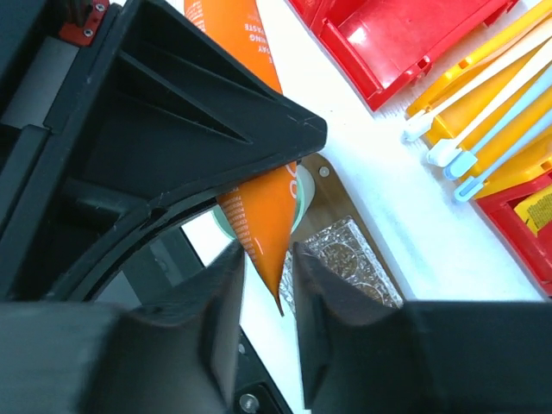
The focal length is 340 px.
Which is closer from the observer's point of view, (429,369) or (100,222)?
(429,369)

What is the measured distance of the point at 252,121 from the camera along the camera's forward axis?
0.120m

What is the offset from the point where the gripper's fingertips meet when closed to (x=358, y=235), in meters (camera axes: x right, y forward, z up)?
(0.083, 0.173, -0.010)

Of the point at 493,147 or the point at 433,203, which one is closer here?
the point at 493,147

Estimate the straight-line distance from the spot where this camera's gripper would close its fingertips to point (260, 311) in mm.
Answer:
357

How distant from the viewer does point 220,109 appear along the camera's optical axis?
115 mm

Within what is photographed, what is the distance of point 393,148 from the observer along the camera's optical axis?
0.398 meters

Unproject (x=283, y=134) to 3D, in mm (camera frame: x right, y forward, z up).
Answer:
(3, 124, 26)

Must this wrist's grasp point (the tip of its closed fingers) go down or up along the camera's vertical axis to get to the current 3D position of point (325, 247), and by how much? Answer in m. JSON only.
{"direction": "down", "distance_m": 0.022}

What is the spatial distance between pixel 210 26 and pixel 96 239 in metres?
0.085

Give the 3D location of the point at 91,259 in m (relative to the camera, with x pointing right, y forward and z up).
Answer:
(-0.044, 0.081, -0.013)

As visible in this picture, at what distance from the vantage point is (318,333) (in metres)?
0.079

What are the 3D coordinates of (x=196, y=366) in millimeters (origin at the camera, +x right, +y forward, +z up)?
(-15, 63, -30)

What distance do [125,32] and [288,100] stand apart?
0.192ft

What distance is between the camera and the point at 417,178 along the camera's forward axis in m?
0.394

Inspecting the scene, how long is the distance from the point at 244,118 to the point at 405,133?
26.6cm

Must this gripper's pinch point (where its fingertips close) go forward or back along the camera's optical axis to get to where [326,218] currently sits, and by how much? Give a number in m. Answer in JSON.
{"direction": "forward", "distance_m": 0.258}

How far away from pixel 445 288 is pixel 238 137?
37.7 cm

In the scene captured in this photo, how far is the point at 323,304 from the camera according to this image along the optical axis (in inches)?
3.07

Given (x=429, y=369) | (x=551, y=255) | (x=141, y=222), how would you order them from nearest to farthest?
(x=429, y=369) → (x=141, y=222) → (x=551, y=255)

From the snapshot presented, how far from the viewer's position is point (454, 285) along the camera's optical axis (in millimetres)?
396

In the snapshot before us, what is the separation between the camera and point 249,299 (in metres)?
0.484

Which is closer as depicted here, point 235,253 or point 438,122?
point 235,253

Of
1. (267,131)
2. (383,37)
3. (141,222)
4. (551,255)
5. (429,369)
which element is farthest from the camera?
(383,37)

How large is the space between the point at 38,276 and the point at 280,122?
3.46 inches

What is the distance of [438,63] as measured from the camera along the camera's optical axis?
372mm

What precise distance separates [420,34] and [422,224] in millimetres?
214
